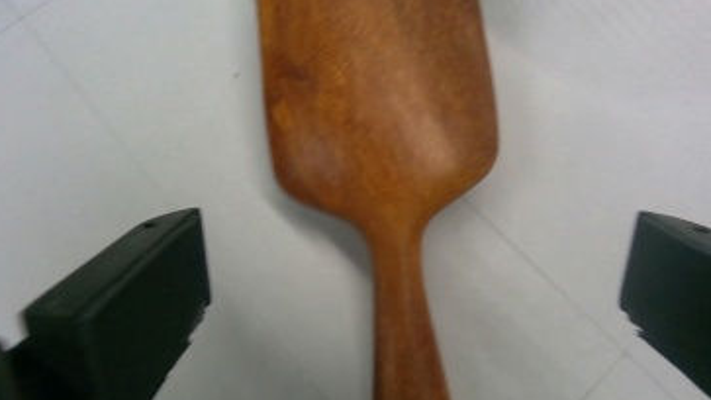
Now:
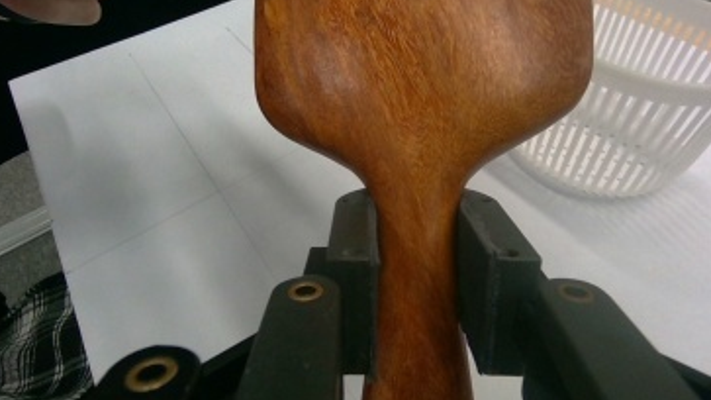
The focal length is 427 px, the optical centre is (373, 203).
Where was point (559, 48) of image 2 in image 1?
moved
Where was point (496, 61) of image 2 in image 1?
moved
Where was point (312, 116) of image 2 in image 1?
moved
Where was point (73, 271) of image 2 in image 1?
out of view
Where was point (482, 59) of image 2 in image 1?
moved
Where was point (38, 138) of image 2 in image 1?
out of view
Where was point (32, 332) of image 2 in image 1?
out of view
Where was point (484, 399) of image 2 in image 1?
hidden
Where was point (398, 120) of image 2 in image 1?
moved
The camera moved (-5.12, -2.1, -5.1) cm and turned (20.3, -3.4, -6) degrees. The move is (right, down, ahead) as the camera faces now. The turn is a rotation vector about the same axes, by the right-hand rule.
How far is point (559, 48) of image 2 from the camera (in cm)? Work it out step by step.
In image 1: it moved, so can't triangulate
Estimated depth ≈ 8.2 cm
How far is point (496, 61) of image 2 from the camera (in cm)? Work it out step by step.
In image 1: it moved, so can't triangulate
Estimated depth ≈ 8.1 cm
